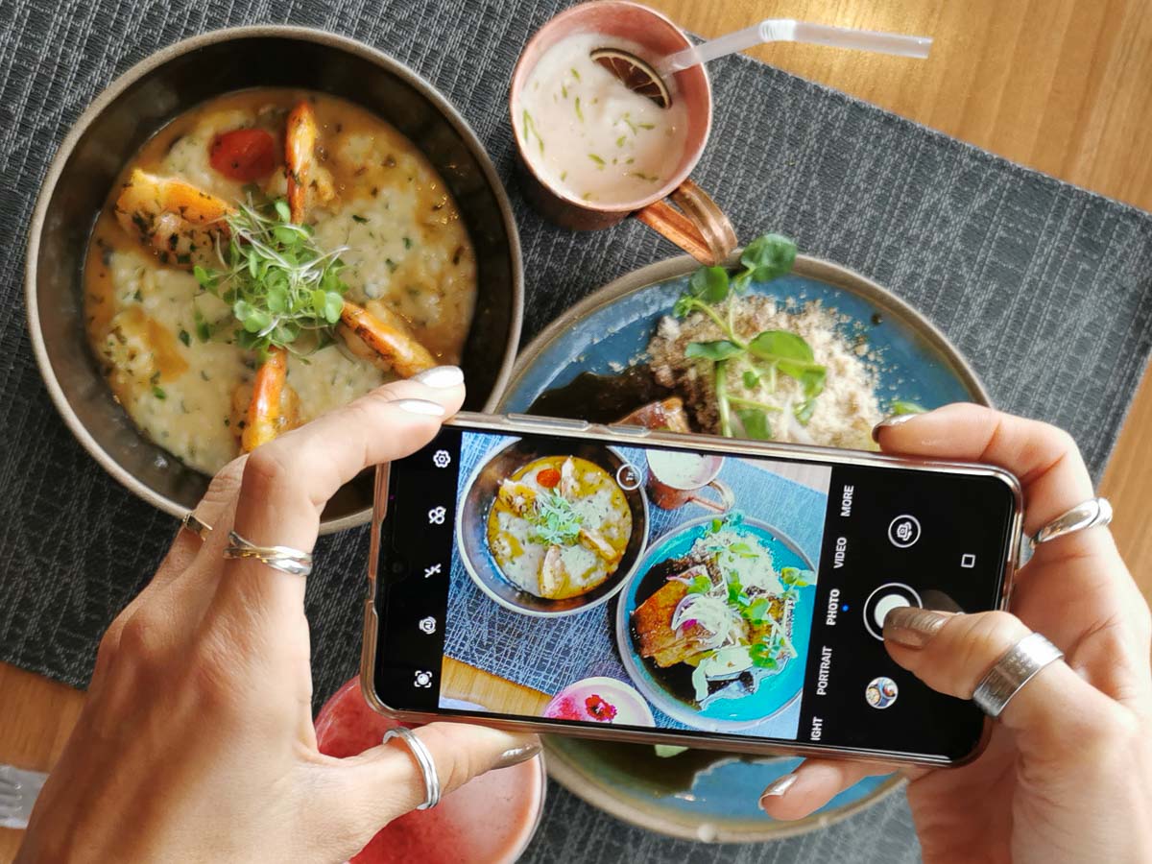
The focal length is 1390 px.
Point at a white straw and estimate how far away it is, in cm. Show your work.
Pixel: (801, 36)
Edge pixels: (664, 58), (927, 36)
Apparent span = sqrt((927 - 664)^2 + (58 - 36)^2) = 264 px
Real span: about 8.8 cm
Distance from the camera = focal length * real span / apparent span = 1390 * 8.8 / 264 = 46.3 cm
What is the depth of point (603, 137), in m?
0.471
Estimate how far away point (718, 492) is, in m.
0.417
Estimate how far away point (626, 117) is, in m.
0.471
